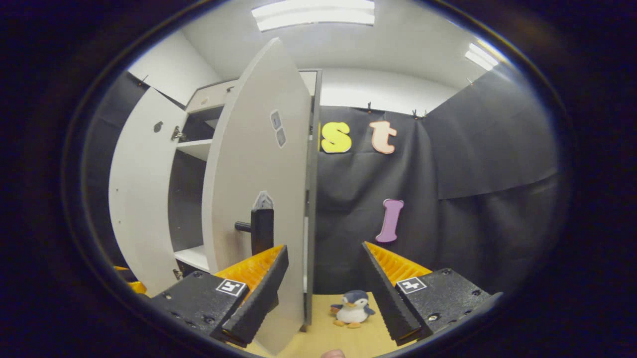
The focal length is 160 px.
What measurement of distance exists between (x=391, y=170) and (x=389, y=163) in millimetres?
45

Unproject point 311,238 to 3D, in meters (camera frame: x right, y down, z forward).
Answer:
(-0.016, 0.139, 0.333)

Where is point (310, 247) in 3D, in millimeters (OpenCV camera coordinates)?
(-19, 165, 329)

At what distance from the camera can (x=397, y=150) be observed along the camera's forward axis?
86.7cm

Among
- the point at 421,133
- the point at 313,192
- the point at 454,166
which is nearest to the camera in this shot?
the point at 313,192

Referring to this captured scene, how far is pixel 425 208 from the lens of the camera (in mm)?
785

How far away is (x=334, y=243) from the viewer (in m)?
0.832

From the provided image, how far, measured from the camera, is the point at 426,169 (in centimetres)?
80.5

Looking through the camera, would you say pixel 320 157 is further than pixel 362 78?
No

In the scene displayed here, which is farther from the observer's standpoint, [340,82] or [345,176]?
[340,82]

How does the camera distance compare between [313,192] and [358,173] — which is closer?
[313,192]

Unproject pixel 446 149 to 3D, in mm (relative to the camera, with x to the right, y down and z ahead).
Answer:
(760, -224, 700)

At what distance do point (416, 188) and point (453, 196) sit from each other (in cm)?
24.7

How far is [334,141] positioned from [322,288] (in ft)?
3.407

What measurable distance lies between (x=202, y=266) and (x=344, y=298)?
21.57 inches

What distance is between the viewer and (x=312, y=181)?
349 mm

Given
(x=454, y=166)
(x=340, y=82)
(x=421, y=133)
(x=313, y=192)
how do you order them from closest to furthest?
(x=313, y=192), (x=454, y=166), (x=421, y=133), (x=340, y=82)

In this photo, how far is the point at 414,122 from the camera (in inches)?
34.88

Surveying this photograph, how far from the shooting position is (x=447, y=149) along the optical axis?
0.693 meters

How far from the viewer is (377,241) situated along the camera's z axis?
805 mm

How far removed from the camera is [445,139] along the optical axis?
70.4 cm

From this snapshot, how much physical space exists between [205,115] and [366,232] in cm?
99.9

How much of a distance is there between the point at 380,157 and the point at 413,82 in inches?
58.90
